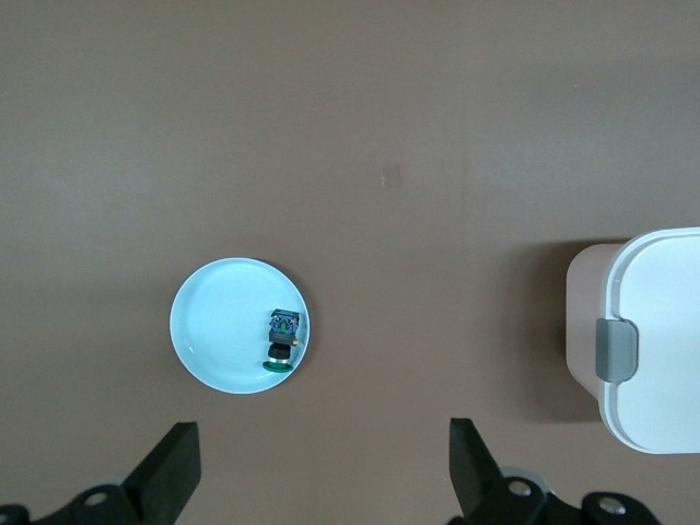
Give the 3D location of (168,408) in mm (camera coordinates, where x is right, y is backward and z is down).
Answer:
(-258, -589, 198)

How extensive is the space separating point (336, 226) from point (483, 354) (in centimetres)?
26.6

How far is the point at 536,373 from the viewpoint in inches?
22.95

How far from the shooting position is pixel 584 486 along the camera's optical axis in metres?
0.602

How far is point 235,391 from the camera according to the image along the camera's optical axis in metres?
0.569

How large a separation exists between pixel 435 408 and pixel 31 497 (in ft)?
1.939

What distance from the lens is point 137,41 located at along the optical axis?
0.532m

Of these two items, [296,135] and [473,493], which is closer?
[473,493]

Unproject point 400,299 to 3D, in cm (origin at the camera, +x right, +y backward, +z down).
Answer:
(6.4, -57.1, 4.3)

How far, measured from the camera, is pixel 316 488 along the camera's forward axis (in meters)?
0.603

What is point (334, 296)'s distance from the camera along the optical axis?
57.1 centimetres

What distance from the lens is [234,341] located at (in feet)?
1.889

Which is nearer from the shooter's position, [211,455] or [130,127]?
[130,127]

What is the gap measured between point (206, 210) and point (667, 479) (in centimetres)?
74.6

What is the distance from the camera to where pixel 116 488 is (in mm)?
109

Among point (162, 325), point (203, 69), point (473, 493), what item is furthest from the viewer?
point (162, 325)

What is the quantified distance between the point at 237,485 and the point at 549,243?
54.9cm
